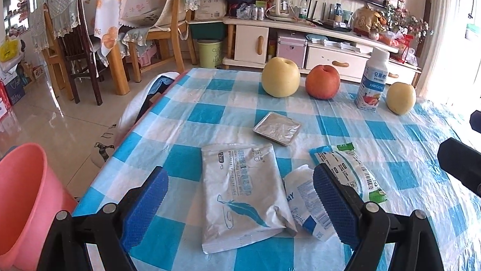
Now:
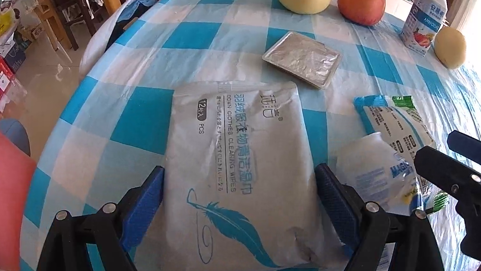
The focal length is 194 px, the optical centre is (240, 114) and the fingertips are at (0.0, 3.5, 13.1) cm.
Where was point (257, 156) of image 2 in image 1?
[252, 179]
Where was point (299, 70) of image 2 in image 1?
[274, 136]
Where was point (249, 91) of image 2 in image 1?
[246, 148]
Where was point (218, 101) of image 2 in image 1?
[229, 153]
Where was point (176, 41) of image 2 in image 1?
[196, 116]
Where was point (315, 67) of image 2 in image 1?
[284, 133]
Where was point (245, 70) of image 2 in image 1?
[243, 137]
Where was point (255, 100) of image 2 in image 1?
[249, 153]
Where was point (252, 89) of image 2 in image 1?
[247, 147]
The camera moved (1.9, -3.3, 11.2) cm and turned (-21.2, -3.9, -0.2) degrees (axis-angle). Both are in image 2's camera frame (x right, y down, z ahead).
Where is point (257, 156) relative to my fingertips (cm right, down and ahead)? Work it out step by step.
In image 1: (252, 179)
Lens distortion: too large to triangulate
Depth ≈ 11.2 cm
Right of the camera = (x - centre x) · depth / focal length = (257 - 240) · 11.2 / 194 = 1.0 cm
Down from the camera = (y - centre y) · depth / focal length = (156 - 114) · 11.2 / 194 = 2.4 cm
Offset = (right, down, depth) - fingertips = (1.0, 2.4, 11.2) - (0.0, 3.5, 13.1) = (1.0, -1.1, -1.9) cm
If I closed now, would that point be between the fingertips? maybe
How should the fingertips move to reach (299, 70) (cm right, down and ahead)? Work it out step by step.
In image 1: (274, 136)
Lens distortion: too large to triangulate
Depth ≈ 15.7 cm
Right of the camera ≈ 5.0 cm
Down from the camera ≈ -3.7 cm
Offset = (right, down, depth) - fingertips = (5.0, -3.7, 15.7) - (0.0, 3.5, 13.1) = (5.0, -7.2, 2.6) cm
If I closed now, would that point be between the fingertips? no
